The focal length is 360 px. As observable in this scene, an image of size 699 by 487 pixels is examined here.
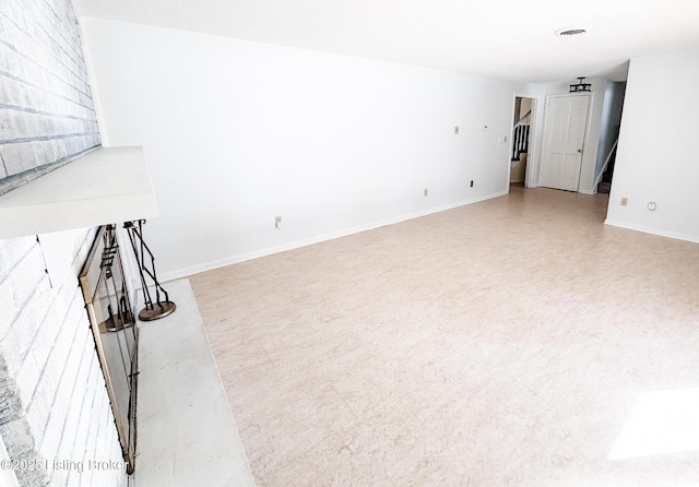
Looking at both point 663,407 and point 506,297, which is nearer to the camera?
point 663,407

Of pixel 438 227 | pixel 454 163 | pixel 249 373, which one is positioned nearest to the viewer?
pixel 249 373

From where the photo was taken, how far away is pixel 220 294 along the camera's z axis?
3.30 meters

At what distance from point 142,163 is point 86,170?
0.17 m

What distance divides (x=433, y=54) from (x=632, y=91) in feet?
8.95

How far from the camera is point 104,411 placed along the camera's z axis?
1.27 meters

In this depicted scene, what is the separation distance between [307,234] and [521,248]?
2.62m

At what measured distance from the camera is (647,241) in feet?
14.5

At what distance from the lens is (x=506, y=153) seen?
704 centimetres

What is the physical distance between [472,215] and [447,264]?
2.24 m

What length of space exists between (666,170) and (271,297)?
5113 mm

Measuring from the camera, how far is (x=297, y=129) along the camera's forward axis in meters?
4.12

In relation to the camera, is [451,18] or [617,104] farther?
[617,104]

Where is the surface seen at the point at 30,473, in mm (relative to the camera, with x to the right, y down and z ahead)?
(-585, 421, 654)

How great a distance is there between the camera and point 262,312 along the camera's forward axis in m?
2.96

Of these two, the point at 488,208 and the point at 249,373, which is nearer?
the point at 249,373

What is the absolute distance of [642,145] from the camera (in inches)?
185

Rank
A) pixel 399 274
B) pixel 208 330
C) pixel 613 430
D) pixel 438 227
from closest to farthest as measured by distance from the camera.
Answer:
pixel 613 430
pixel 208 330
pixel 399 274
pixel 438 227

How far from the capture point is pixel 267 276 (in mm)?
3658

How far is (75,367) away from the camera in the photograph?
101cm

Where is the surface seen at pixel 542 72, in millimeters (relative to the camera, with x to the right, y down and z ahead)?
(3016, -2674, 5590)

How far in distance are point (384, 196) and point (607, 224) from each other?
3.23 meters

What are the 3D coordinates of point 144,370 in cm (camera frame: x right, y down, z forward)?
(-119, 74, 207)
